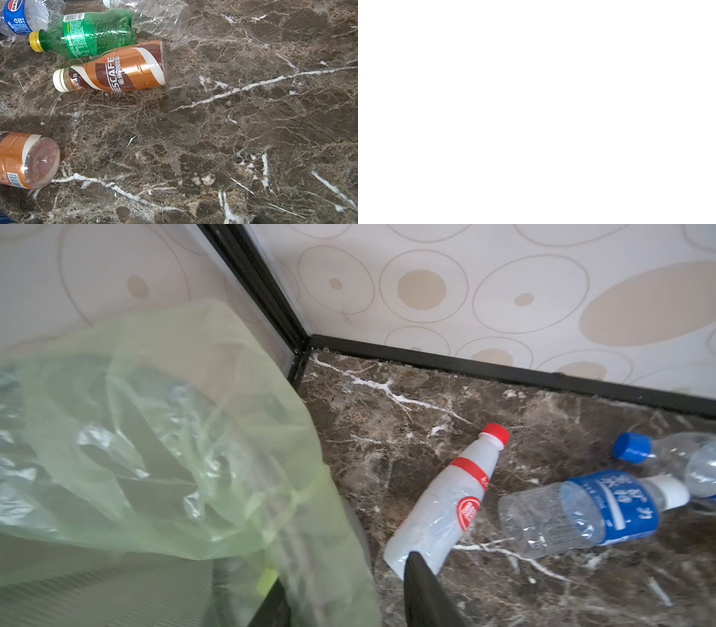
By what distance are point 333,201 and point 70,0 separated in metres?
0.521

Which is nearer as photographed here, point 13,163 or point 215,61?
point 13,163

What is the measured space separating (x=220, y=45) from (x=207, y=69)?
5.0 centimetres

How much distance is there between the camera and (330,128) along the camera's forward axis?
1.013ft

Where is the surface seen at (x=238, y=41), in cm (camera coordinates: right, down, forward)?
(9.3, -10.7, 36.0)

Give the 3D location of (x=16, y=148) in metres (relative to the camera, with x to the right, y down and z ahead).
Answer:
(-0.177, 0.038, 0.210)

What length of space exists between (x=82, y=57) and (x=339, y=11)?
0.427 metres

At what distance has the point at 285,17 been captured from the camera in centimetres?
38.4

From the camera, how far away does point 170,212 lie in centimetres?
25.7

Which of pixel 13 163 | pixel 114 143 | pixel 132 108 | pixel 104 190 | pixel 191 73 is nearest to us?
pixel 13 163

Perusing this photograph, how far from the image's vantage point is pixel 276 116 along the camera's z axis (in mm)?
312

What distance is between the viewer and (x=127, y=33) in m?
0.297

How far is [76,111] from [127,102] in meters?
0.078

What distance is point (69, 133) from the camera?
28.5 centimetres

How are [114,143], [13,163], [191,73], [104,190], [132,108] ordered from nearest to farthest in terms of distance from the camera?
1. [13,163]
2. [104,190]
3. [114,143]
4. [132,108]
5. [191,73]

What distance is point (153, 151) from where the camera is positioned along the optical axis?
11.13 inches

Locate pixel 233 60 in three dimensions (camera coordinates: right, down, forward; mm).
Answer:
(81, -76, 346)

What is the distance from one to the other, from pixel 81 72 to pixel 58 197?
15.7 centimetres

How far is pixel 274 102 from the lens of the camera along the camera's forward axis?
320mm

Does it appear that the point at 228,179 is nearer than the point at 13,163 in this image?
No

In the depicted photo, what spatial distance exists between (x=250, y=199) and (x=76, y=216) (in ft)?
0.688

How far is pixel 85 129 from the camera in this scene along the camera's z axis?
288 mm

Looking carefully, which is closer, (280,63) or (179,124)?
(179,124)
